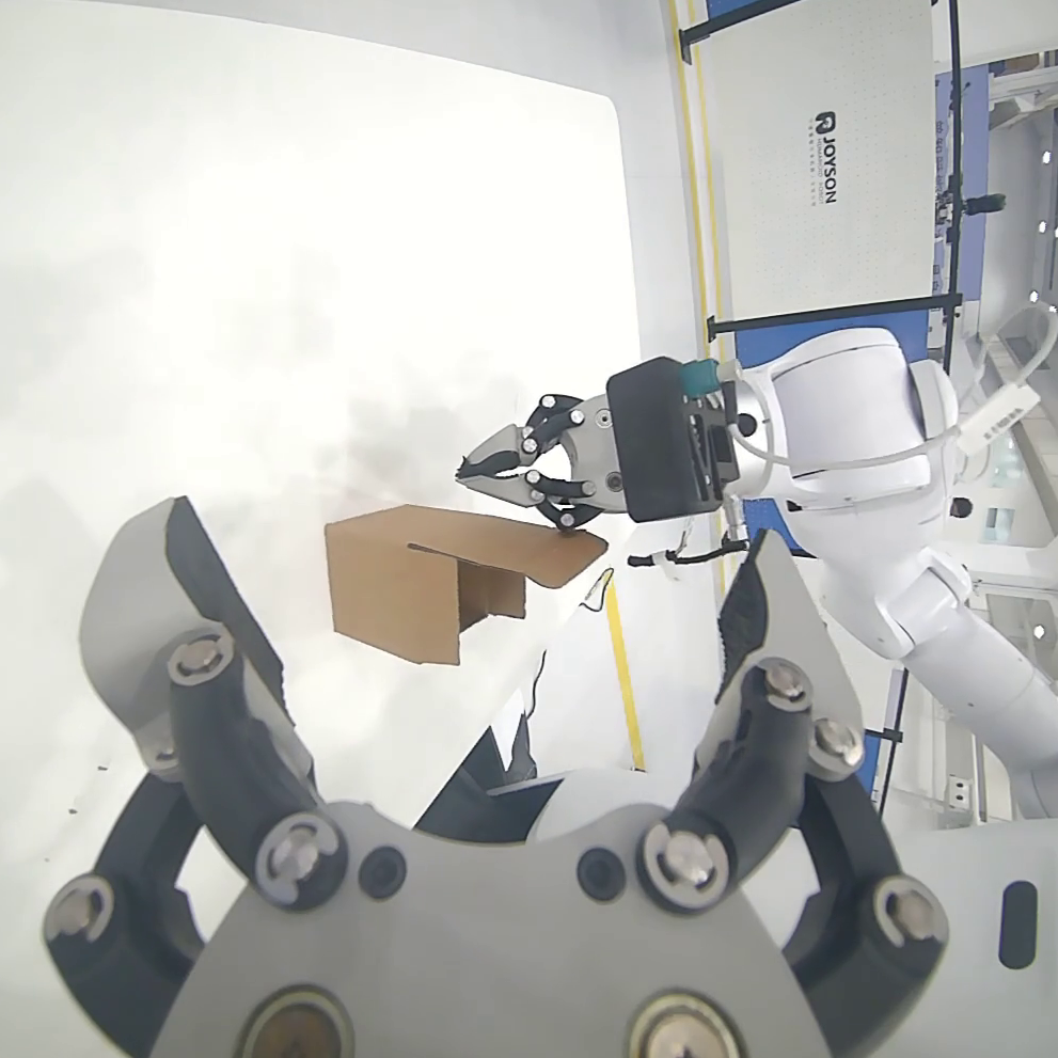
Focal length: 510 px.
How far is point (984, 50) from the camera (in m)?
2.89
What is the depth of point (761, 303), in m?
2.81
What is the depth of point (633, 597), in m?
2.39
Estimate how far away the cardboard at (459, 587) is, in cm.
32.9
